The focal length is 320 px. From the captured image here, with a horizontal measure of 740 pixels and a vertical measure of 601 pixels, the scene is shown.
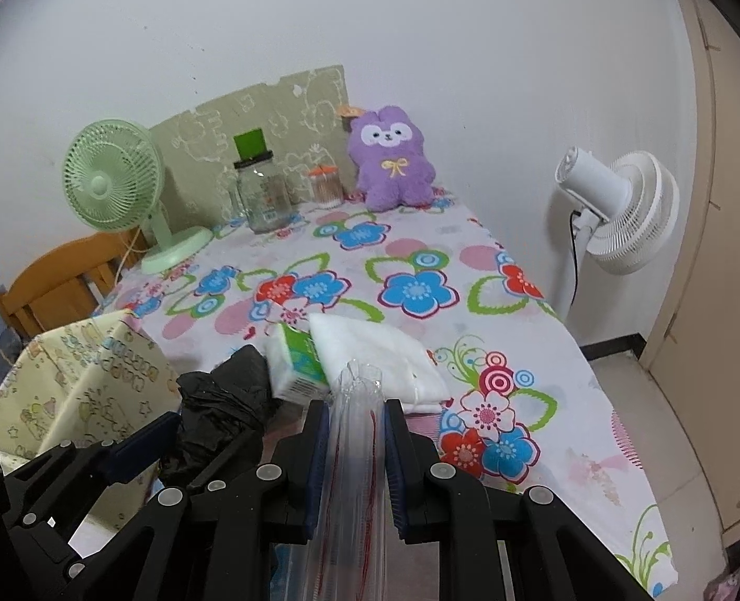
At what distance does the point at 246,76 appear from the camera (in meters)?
0.502

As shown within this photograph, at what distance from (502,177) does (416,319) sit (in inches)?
21.36

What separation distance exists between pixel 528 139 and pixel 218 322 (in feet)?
2.354

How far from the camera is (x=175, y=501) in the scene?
55 millimetres

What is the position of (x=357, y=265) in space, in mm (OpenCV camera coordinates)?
(-15, -43, 393)

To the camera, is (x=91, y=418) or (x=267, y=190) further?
(x=267, y=190)

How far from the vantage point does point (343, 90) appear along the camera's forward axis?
0.545m

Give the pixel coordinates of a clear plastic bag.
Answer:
(350,493)

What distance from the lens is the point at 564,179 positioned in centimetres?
52.6

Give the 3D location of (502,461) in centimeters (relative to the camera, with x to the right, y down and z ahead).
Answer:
(8.3, 9.7, 17.0)

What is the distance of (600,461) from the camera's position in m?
0.150

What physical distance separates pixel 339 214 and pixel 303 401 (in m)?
0.431

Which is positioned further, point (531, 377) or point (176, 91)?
point (176, 91)

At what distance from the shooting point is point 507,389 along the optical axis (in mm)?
213

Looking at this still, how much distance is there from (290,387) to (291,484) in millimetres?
106

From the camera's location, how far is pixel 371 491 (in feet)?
0.289

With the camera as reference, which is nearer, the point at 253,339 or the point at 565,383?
the point at 565,383

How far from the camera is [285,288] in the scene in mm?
377
